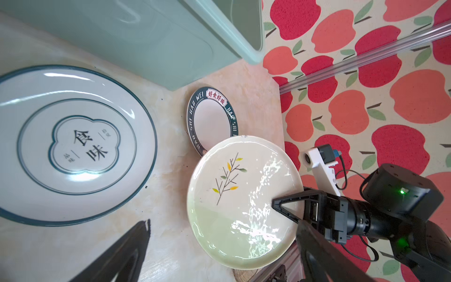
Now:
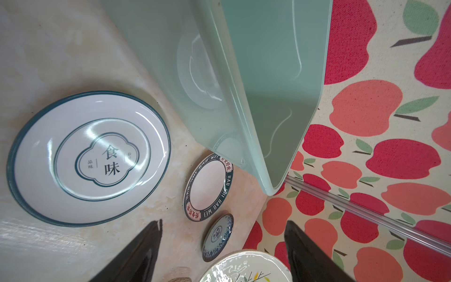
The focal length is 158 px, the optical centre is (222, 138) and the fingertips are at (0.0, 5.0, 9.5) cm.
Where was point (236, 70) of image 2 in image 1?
out of view
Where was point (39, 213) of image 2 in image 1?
[51, 222]
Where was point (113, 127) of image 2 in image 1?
[64, 111]
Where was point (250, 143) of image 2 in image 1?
out of view
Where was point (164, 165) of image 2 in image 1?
[150, 128]
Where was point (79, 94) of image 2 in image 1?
out of view
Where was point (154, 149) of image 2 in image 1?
[127, 115]
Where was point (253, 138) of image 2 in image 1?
out of view
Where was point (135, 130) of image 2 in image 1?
[92, 104]
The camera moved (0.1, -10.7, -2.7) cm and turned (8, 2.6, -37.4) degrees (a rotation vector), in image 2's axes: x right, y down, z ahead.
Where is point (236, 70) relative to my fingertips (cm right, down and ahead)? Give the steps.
Match in image 1: out of view, so can't triangulate
Depth by eye: about 11.5 cm
Right of the camera: about 1.0 cm
Down from the camera: about -4.6 cm
Offset = (right, down, depth) - fingertips = (1.0, -4.6, 11.5) - (0.0, 5.0, 9.5) = (1.0, -9.6, 2.0) cm
If I closed now, would that point be between the fingertips? no
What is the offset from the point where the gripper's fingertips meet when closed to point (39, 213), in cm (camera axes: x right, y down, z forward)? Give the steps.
Match in image 1: (51, 222)
Lens distortion: small
With the camera's turn undone = (51, 222) rotated by (-8, -2.6, 37.4) degrees = (4, 116)
Disparity in y = 116 - 213 = -97 px
Pixels from centre = 116 - 138 = -22 px
Depth = (focal length * move down - pixels from centre * move ahead) / disparity = (158 * (-10.7) - (-22) * (-2.7)) / (-97) = (-1690.6 - 59.4) / (-97) = -1750 / (-97) = 18.0 cm
Right of the camera: about -21.0 cm
Down from the camera: about 8.1 cm
Offset = (right, down, depth) - fingertips = (-21.0, 8.1, 18.0) - (0.0, 5.0, 9.5) = (-21.0, 3.1, 8.5) cm
If I closed now, would that point be between the fingertips? no
